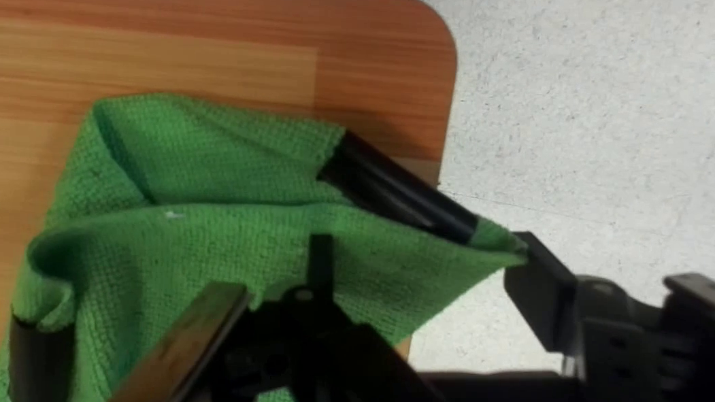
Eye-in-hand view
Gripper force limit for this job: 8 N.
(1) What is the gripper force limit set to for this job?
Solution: The gripper force limit is set to 8 N.
(2) How far does the towel at (x=204, y=269) lie from the point of view of this shot, in millimetres? Number only.
Solution: 159
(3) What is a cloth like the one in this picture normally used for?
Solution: It is normally used for wiping, cleaning or drying things.
(4) Less than 90 mm between the lens and the spot at (x=6, y=160)?
Solution: no
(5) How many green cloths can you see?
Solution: Just one.
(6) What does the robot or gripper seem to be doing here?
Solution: It seems to be handling a piece of cloth, perhaps to fold or unfold it.
(7) Quick check: how far is the towel at (x=204, y=269) from the spot at (x=684, y=11), in millimetres? Number only.
Solution: 671
